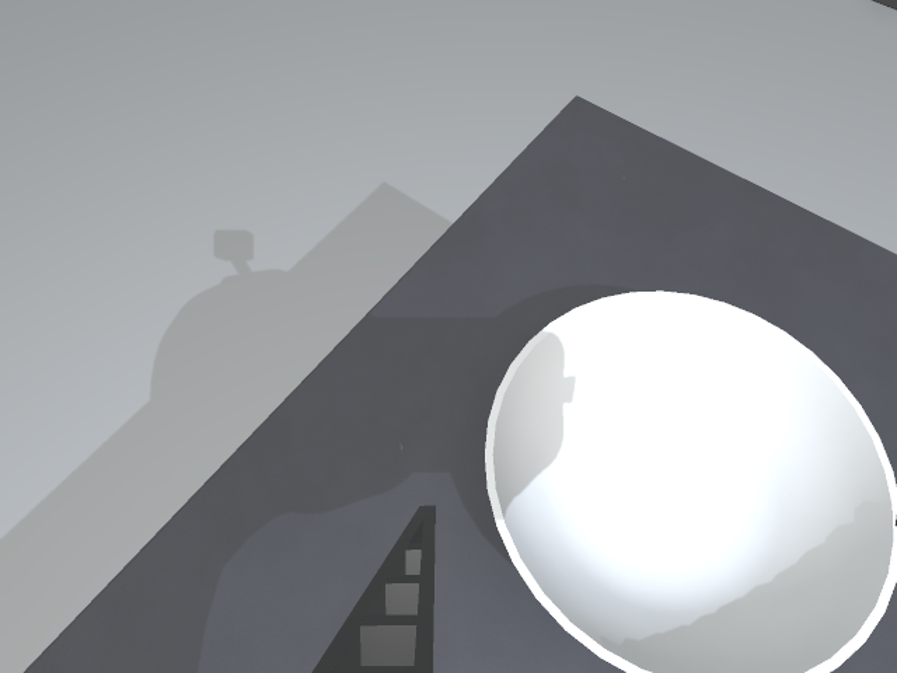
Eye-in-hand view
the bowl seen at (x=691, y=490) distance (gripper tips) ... 0.147 m
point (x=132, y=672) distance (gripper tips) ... 0.210 m
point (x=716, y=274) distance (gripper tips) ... 0.222 m
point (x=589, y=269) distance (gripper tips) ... 0.204 m
